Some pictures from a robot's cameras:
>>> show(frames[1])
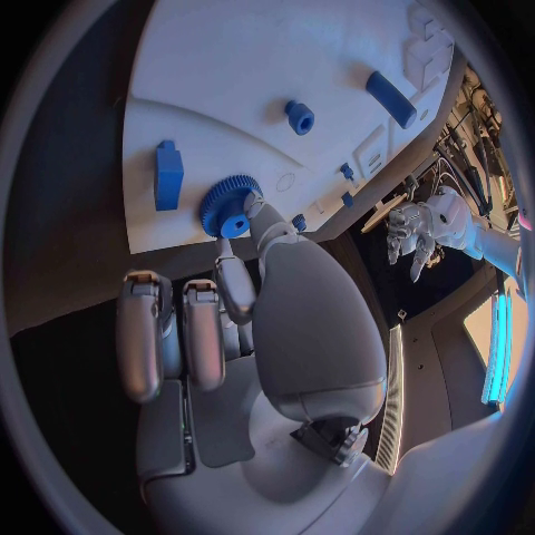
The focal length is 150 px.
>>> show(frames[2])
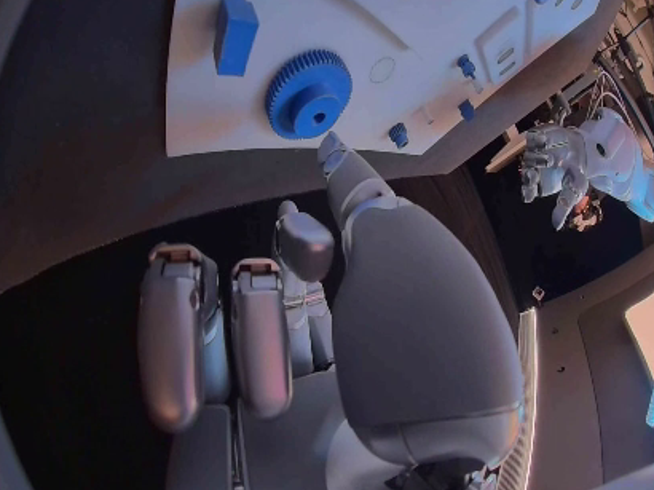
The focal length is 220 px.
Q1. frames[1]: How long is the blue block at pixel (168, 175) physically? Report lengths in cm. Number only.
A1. 3.1

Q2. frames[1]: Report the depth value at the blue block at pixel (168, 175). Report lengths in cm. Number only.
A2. 5.5

